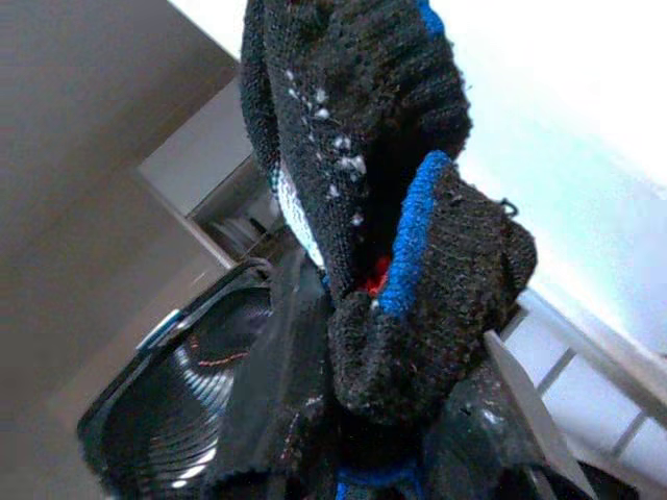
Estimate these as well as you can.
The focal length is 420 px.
The spot at (338, 307) is how far from the camera? Reply in plain English.
The spot at (338, 307) sits 6.5 centimetres from the camera.

How far does the spot at (297, 290) sit from the spot at (338, 307)? Reply in plain English.
Going straight from the spot at (338, 307) to the spot at (297, 290) covers 0.8 centimetres.

depth from camera for the spot at (402, 432)
Reply in plain English.
The spot at (402, 432) is at a depth of 6.8 centimetres.

